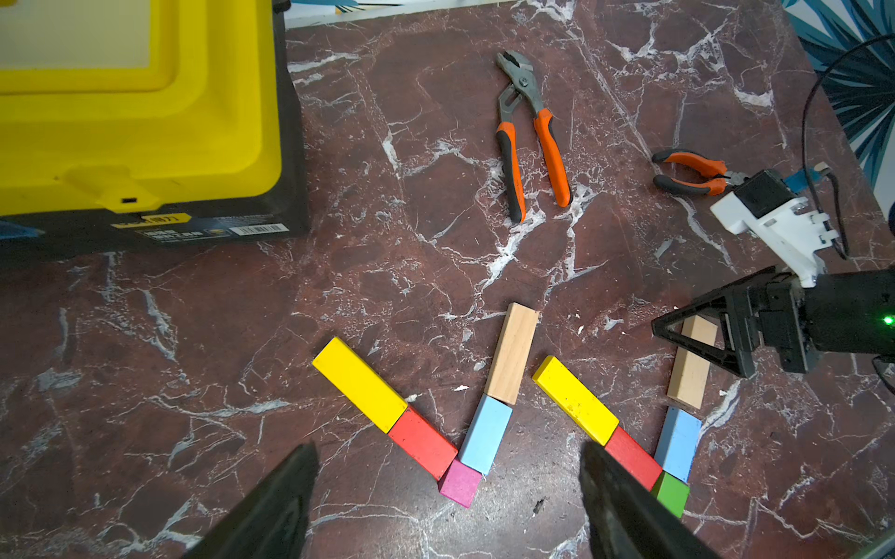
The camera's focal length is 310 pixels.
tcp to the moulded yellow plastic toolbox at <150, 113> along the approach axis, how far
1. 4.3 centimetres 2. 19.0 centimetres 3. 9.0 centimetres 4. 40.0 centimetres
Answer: 3
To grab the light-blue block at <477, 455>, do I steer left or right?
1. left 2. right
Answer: 2
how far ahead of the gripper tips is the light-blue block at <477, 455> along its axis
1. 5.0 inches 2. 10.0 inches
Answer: 1
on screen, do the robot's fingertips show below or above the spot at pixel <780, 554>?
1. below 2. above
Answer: 2
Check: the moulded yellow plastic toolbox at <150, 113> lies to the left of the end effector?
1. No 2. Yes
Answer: 2
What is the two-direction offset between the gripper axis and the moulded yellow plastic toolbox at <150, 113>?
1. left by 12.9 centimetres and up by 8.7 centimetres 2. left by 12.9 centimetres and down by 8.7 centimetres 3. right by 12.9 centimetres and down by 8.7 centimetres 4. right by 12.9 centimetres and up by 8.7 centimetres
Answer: 1
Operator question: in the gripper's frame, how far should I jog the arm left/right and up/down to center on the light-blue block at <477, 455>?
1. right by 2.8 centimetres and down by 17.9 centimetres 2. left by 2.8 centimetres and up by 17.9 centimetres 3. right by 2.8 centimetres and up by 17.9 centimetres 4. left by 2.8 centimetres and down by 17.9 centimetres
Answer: 1
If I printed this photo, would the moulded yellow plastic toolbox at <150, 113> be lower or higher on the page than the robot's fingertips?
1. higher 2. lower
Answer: 1
